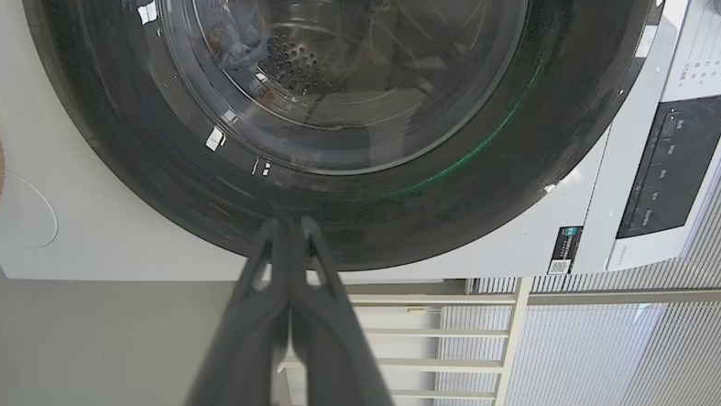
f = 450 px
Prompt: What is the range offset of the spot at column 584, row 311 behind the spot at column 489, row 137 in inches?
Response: 51.2 inches.

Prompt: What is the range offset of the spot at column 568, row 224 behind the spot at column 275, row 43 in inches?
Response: 2.6 inches.

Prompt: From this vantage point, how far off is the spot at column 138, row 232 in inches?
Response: 17.5 inches.

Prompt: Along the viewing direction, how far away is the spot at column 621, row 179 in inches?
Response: 16.3 inches.

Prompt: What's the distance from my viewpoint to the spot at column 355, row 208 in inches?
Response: 15.6 inches.

